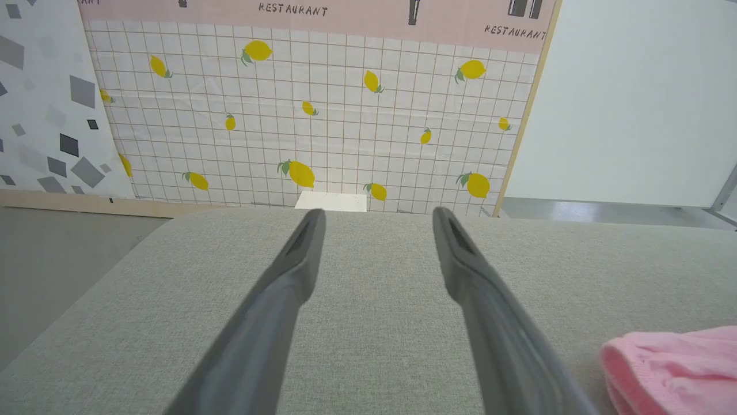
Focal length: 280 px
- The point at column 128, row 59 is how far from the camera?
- About 75.2 cm.
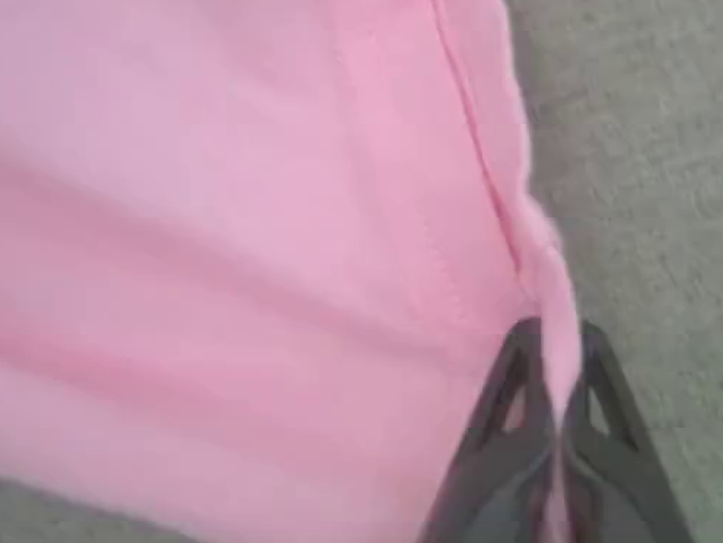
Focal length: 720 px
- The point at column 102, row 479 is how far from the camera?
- About 14.8 cm.
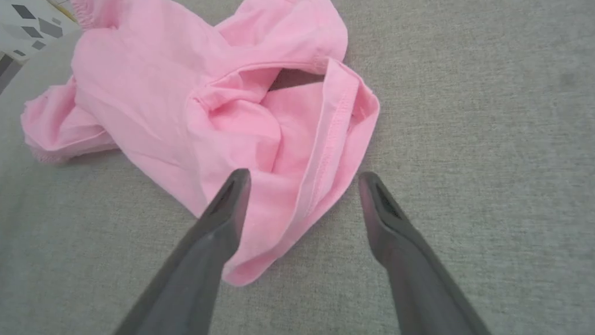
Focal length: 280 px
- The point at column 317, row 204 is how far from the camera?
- About 14.0 cm.
